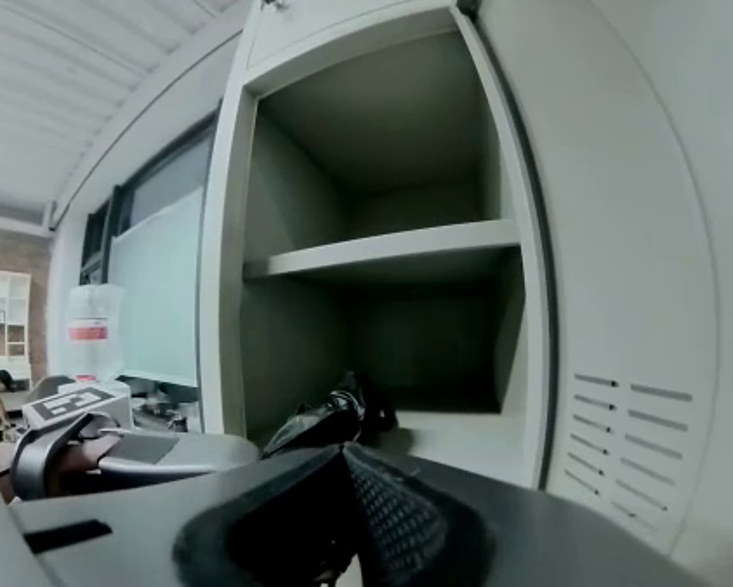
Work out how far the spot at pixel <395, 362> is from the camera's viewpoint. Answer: About 21.6 inches from the camera.
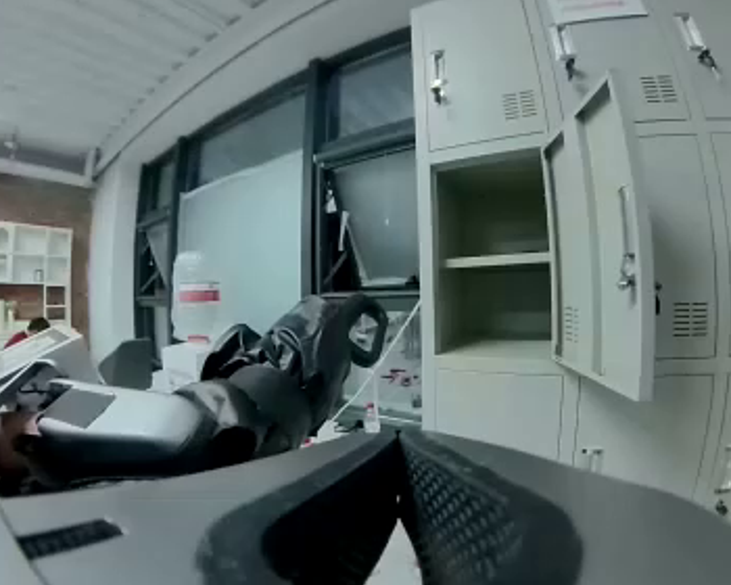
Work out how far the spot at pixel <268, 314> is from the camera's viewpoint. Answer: About 81.9 inches from the camera.
